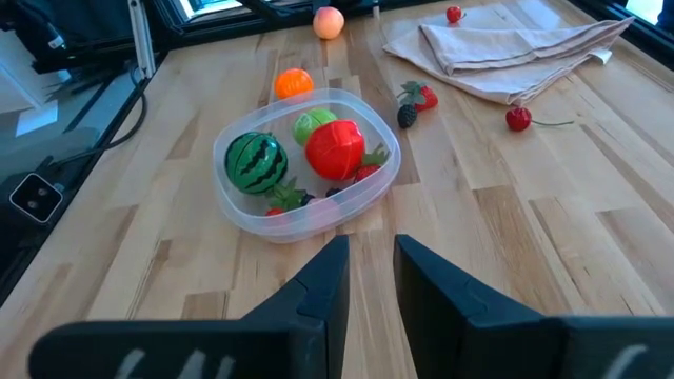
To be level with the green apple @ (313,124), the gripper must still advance 25.5 cm.
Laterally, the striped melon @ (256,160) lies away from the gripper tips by 8.9 cm left.
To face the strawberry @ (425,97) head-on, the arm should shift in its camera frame up.
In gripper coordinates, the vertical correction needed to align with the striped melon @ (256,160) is 2.5 cm down.
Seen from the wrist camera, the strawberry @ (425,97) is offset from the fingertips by 8.3 cm right.
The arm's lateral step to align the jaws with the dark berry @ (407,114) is 5.9 cm right.
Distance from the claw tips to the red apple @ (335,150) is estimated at 20.4 cm.
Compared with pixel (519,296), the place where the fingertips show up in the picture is higher.
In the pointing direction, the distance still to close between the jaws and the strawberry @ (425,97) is 31.2 cm.
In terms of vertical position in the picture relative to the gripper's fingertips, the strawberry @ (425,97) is further up.
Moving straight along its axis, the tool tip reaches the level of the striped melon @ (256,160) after 19.8 cm.
